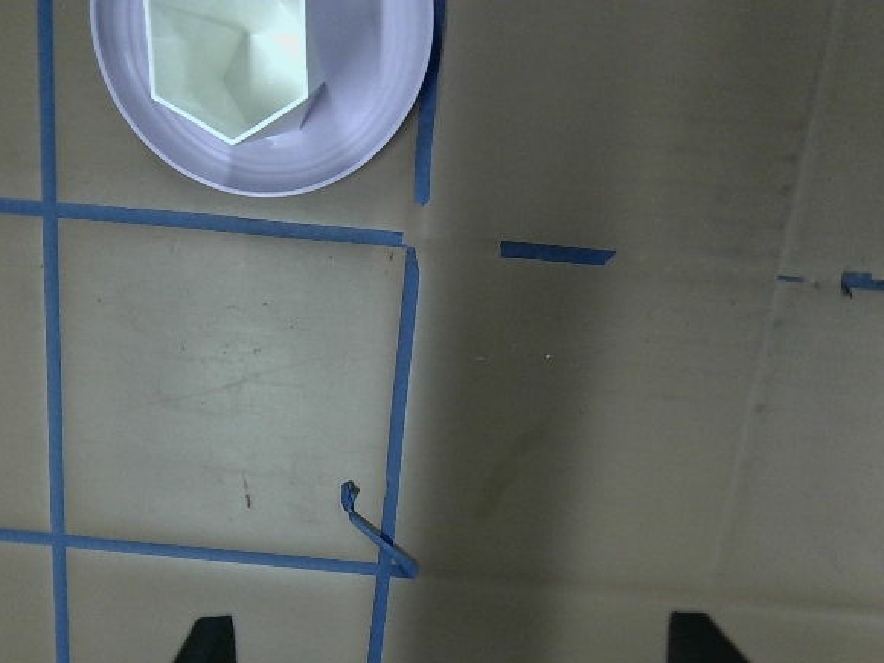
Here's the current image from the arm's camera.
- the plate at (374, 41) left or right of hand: Left
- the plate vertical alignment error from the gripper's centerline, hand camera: Up 23 centimetres
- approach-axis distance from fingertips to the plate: 29 centimetres
